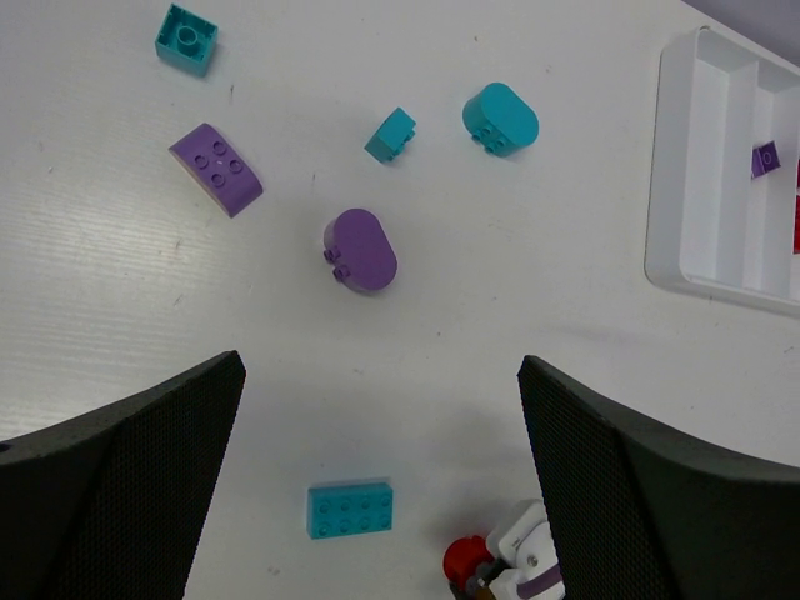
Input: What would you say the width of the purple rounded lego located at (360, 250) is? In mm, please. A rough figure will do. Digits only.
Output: 46
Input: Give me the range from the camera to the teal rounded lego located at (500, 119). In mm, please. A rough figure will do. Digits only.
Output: 407
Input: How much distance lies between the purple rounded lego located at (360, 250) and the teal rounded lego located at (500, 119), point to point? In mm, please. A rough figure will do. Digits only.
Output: 169
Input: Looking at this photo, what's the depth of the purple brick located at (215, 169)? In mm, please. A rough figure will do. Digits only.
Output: 333
